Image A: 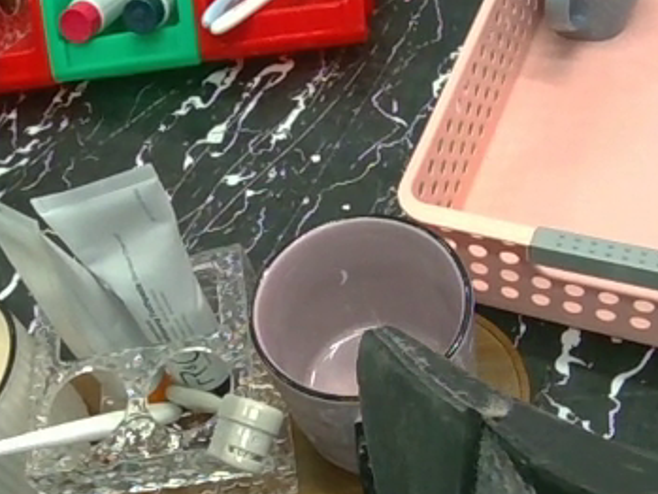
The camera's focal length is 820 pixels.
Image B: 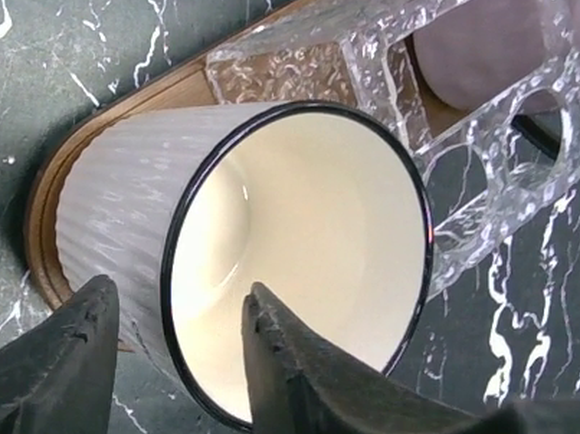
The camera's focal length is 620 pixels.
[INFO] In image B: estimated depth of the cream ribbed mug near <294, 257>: 21.1 cm
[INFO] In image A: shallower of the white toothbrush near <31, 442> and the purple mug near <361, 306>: the white toothbrush
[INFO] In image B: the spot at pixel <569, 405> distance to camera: 3.7 cm
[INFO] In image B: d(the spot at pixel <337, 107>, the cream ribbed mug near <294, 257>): 6.8 cm
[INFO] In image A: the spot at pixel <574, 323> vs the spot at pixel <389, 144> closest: the spot at pixel <574, 323>
